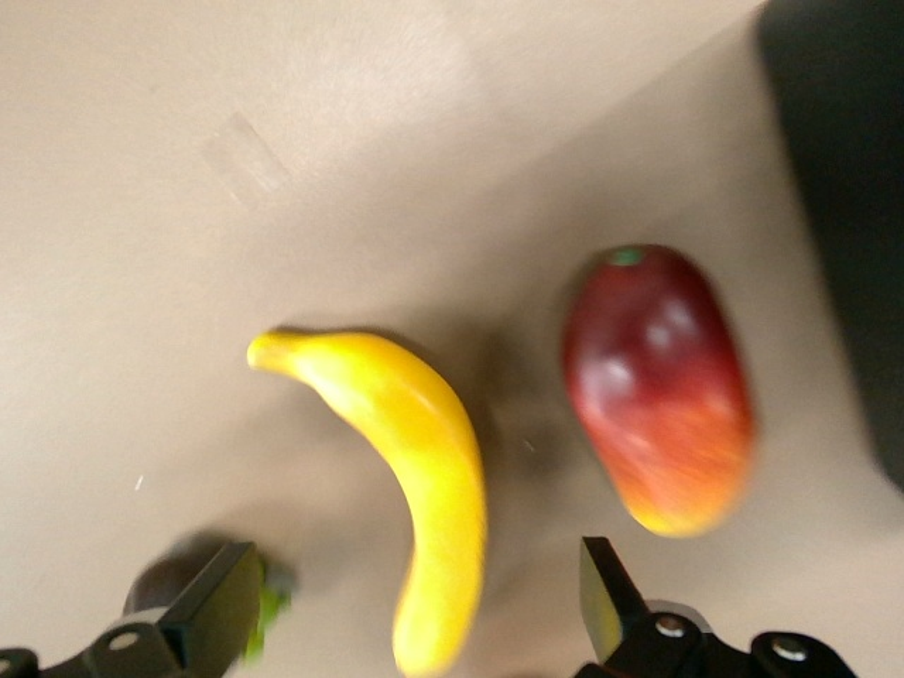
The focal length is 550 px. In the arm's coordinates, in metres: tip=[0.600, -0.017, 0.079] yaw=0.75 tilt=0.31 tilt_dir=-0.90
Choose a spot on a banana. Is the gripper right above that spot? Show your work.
Banana: pixel (425, 480)
Where the gripper would land: (433, 444)
Offset right in the image ≈ -0.004 m
Offset up in the image ≈ -0.016 m
Image right, in the arm's axes = (cos(yaw), sin(yaw)) = (cos(0.75), sin(0.75)) = (0.732, 0.682)
Image up, in the arm's axes = (-sin(yaw), cos(yaw)) = (-0.682, 0.732)
Move = offset right × image right + offset up × image up = -0.004 × (0.732, 0.682) + (-0.016) × (-0.682, 0.732) = (0.008, -0.014) m
Target = tip + move = (0.600, -0.017) + (0.008, -0.014) = (0.608, -0.031) m
Distance to move = √(0.008² + (-0.014)²) = 0.016 m
Lined up (within 0.02 m)? 0.016 < 0.02, so yes
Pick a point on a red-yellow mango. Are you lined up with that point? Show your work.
Red-yellow mango: pixel (658, 389)
Where the gripper would land: (433, 444)
Offset right in the image ≈ 0.077 m
Offset up in the image ≈ 0.036 m
Image right, in the arm's axes = (cos(yaw), sin(yaw)) = (cos(0.75), sin(0.75)) = (0.732, 0.682)
Image up, in the arm's axes = (-sin(yaw), cos(yaw)) = (-0.682, 0.732)
Move = offset right × image right + offset up × image up = 0.077 × (0.732, 0.682) + 0.036 × (-0.682, 0.732) = (0.032, 0.079) m
Target = tip + move = (0.600, -0.017) + (0.032, 0.079) = (0.632, 0.062) m
Distance to move = √(0.032² + 0.079²) = 0.085 m
Lined up (within 0.02 m)? 0.085 ≥ 0.02, so no
